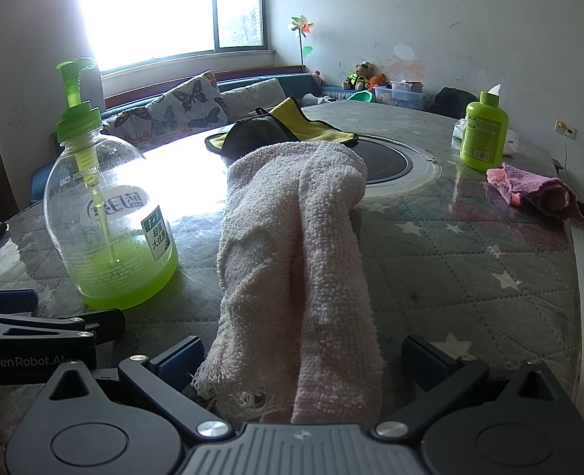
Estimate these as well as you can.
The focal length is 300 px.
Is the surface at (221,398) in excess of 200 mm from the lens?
no
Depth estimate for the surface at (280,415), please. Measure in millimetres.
roughly 103 mm
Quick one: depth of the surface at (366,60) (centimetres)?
roughly 235.5 cm
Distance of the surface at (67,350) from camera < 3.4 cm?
no
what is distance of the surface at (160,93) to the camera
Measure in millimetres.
roughly 2048 mm
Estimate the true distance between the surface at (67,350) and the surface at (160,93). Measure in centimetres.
roughly 248.4 cm
